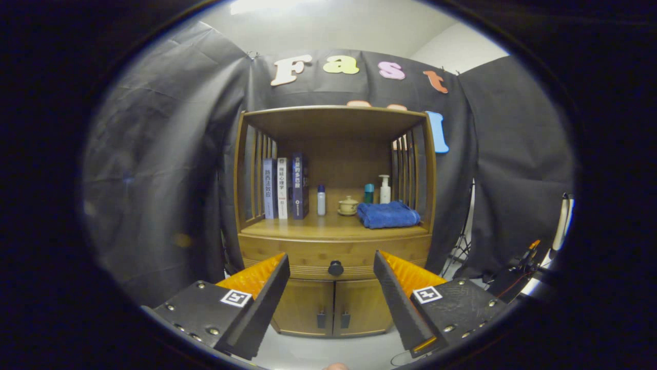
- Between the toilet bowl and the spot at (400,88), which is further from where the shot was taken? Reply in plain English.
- I can't find the toilet bowl in this picture.
- Locate a wooden cabinet and estimate the distance from the camera (cm).
- (332,308), 39cm
- Does this frame include the teal container?
- Yep.
- Of the spot at (274,252) and the small lidded cup, which is a longer way from the camera? Reply in plain English.
- Between the spot at (274,252) and the small lidded cup, the greater distance from the camera belongs to the small lidded cup.
